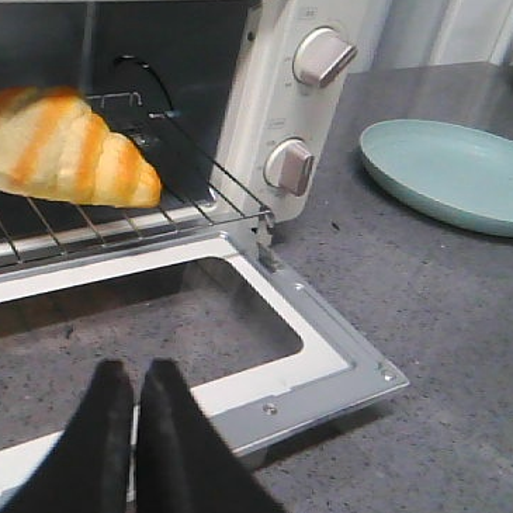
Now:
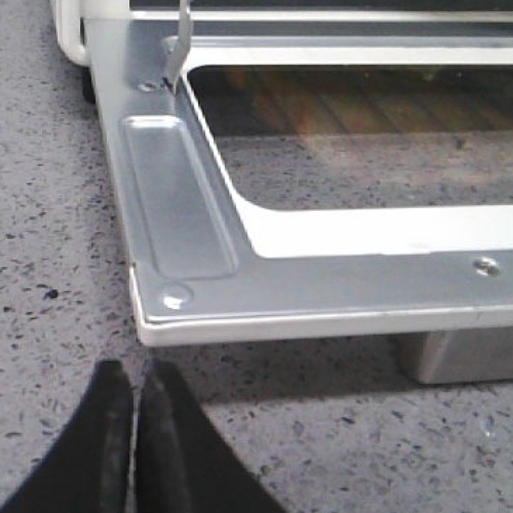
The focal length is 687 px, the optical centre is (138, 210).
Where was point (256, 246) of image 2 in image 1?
out of view
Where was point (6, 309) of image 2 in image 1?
out of view
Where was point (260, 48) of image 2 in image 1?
out of view
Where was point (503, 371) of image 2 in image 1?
out of view
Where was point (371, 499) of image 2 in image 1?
out of view
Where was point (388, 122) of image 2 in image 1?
[20, 322]
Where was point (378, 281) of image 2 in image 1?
out of view
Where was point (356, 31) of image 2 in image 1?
out of view
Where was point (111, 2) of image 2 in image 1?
out of view
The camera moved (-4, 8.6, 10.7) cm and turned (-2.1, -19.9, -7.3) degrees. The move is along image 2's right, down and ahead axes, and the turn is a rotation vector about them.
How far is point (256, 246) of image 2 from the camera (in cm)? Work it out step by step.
In image 1: out of view, so can't triangulate
Depth ~ 15.8 cm
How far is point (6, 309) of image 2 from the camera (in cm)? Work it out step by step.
In image 1: out of view, so can't triangulate
Depth ~ 18.5 cm
